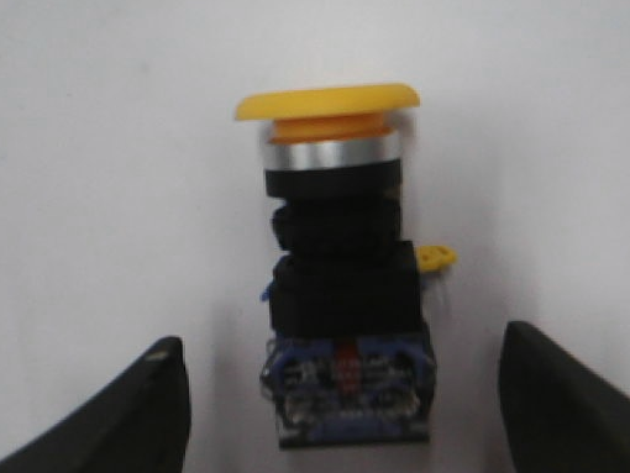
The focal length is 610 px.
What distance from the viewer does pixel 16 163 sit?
0.506 ft

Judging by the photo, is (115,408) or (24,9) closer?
(115,408)

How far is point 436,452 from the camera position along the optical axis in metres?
0.158

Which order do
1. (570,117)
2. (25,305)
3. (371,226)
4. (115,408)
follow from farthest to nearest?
(25,305)
(570,117)
(371,226)
(115,408)

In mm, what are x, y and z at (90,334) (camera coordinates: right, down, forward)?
(-57, 25, 160)

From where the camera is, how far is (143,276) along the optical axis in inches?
6.16

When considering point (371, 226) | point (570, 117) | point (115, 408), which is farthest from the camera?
point (570, 117)

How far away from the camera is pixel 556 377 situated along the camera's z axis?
9.2 centimetres

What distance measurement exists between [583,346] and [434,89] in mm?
73

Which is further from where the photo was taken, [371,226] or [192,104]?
[192,104]

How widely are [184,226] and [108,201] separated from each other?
2.0 cm

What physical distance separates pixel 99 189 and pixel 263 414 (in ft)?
0.232

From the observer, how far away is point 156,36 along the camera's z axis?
0.480ft

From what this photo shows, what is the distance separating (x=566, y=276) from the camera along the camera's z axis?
0.482 ft

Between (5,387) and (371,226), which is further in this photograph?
(5,387)

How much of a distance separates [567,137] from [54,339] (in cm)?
13.7

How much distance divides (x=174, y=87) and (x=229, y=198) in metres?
0.030

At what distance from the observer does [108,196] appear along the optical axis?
154mm

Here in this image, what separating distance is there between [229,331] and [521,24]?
0.337 feet

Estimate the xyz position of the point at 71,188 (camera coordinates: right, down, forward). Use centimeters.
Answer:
(-6.0, -1.2, 15.4)

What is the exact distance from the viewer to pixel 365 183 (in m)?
0.117

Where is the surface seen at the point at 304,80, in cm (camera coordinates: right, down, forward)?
(-0.3, -3.7, 14.5)

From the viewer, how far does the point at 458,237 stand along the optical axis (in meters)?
0.148
